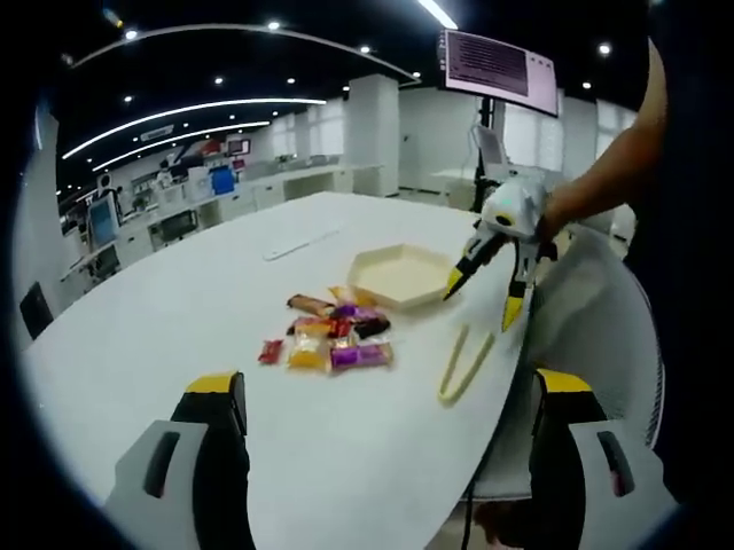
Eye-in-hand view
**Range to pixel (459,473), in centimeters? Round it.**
16 centimeters.

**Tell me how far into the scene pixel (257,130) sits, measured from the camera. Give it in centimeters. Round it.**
579 centimeters.

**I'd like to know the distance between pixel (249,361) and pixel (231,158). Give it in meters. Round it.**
5.85 meters.

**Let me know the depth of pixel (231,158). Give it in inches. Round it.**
169 inches.

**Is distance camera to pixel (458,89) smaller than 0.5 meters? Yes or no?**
No.

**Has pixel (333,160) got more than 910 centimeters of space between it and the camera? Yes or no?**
No.

